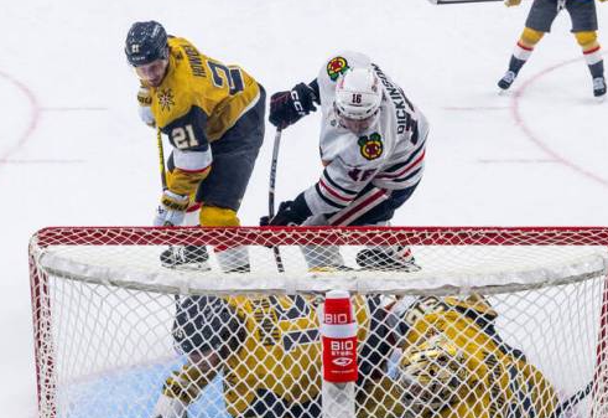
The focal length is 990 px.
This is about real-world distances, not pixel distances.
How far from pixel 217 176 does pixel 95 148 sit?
204 cm

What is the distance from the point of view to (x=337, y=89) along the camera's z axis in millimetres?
2985

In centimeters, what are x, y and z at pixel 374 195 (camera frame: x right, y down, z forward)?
(24, -5, 331)

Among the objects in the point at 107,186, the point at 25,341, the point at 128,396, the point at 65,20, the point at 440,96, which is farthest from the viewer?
the point at 65,20

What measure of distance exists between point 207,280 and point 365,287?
0.28 metres

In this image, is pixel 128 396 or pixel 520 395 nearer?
pixel 520 395

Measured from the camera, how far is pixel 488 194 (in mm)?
4771

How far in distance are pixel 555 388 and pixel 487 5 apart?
7.11 metres

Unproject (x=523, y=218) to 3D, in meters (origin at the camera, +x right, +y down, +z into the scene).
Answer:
(1.00, 0.05, 4.51)

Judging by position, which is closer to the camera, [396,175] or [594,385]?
[594,385]

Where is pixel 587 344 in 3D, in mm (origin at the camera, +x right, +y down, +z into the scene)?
(674, 321, 2330)

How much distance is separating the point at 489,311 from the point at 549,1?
4.36 m

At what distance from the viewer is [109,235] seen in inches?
80.9

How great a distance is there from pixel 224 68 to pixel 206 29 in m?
4.61

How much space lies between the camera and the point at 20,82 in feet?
21.9

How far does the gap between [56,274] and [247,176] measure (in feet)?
5.74

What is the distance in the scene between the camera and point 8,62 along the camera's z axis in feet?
23.5

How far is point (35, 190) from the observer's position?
4.83 metres

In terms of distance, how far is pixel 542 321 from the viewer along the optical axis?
2.04m

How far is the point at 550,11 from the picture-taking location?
20.2ft

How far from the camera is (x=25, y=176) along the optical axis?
16.4 feet

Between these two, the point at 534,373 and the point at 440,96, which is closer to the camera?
the point at 534,373

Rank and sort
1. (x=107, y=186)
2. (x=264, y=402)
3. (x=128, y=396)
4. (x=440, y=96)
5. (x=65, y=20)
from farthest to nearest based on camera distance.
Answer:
(x=65, y=20)
(x=440, y=96)
(x=107, y=186)
(x=128, y=396)
(x=264, y=402)
